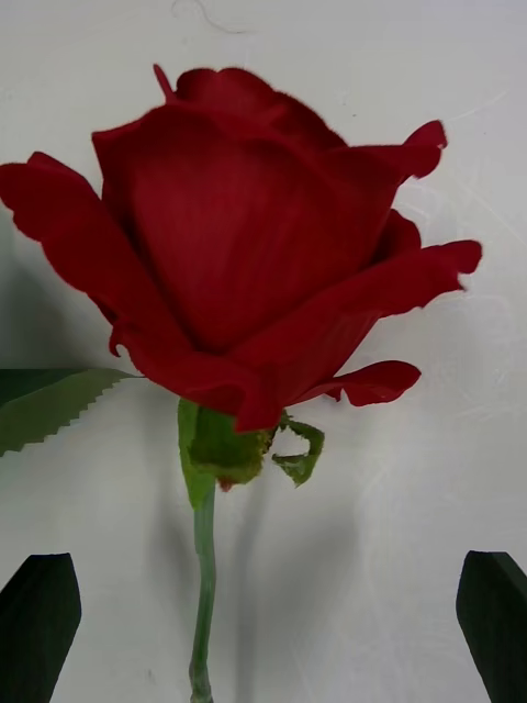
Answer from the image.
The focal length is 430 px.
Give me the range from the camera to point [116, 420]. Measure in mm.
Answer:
134mm
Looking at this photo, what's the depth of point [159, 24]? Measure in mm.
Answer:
126mm
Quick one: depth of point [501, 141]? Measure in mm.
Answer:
133mm
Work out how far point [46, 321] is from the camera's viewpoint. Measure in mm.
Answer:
131mm
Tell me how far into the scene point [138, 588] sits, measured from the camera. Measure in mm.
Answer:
139mm
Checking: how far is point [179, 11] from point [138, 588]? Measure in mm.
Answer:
179mm
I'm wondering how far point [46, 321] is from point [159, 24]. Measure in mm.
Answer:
95mm
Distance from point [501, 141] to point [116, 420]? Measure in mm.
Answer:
148mm
